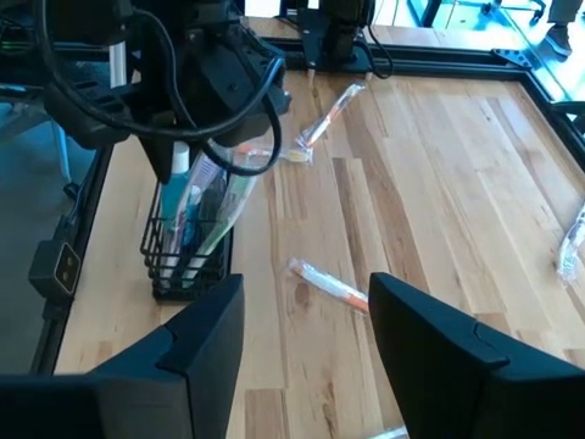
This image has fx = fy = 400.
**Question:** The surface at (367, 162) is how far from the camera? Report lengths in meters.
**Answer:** About 0.592 m from the camera.

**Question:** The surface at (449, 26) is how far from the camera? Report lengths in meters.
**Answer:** About 2.661 m from the camera.

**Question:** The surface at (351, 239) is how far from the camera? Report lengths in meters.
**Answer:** About 0.504 m from the camera.

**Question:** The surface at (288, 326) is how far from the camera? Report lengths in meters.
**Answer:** About 0.425 m from the camera.

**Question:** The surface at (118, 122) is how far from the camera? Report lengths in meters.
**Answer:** About 0.234 m from the camera.

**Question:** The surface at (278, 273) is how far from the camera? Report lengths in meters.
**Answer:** About 0.463 m from the camera.

